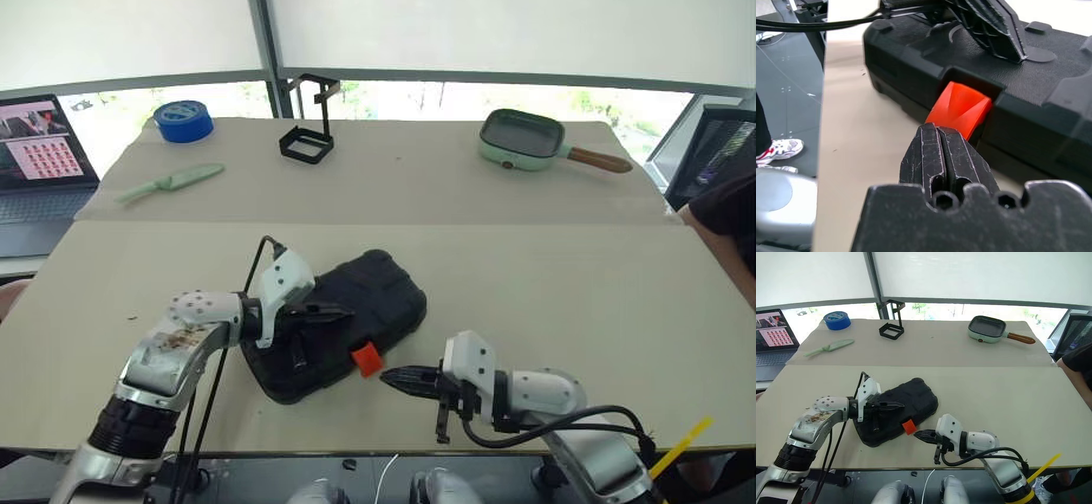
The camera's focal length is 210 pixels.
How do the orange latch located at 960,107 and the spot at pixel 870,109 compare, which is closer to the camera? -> the orange latch located at 960,107
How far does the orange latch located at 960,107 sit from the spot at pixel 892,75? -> about 7.6 cm
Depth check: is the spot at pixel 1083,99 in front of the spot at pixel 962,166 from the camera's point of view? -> no
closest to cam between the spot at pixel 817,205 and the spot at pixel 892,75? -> the spot at pixel 817,205
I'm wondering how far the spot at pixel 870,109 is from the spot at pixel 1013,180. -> about 13.8 cm
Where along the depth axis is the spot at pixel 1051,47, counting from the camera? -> about 15.1 cm
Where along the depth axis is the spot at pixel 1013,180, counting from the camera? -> about 13.8 cm
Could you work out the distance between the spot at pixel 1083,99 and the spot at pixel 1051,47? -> about 6.1 cm
